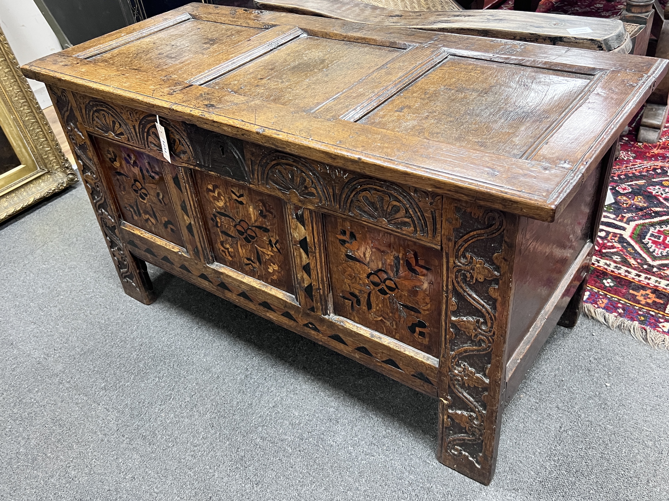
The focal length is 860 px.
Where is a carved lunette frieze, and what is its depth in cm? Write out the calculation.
Location: (274, 171)
Opposite edges: (79, 109), (440, 222)
Apparent size = sqrt((440 - 79)^2 + (222 - 109)^2) = 378 px
True size: about 70.2 cm
Depth = focal length * true size / apparent size = 860 * 70.2 / 378 = 159.7 cm
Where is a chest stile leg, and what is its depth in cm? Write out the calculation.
Location: (473, 335)
Opposite edges: (467, 475), (479, 206)
Apparent size = sqrt((479 - 467)^2 + (475 - 206)^2) = 269 px
True size: about 47.8 cm
Depth = focal length * true size / apparent size = 860 * 47.8 / 269 = 152.8 cm
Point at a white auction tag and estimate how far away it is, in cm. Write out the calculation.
Location: (162, 139)
Opposite edges: (156, 115), (169, 162)
Apparent size = sqrt((169 - 156)^2 + (162 - 115)^2) = 49 px
True size: about 9.9 cm
Depth = focal length * true size / apparent size = 860 * 9.9 / 49 = 173.8 cm
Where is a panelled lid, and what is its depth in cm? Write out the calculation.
Location: (374, 97)
Opposite edges: (23, 69), (617, 129)
Apparent size = sqrt((617 - 23)^2 + (129 - 69)^2) = 597 px
True size: about 113.1 cm
Depth = focal length * true size / apparent size = 860 * 113.1 / 597 = 162.9 cm
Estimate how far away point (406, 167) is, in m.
1.392
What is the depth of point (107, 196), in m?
2.071
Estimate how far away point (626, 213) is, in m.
2.411
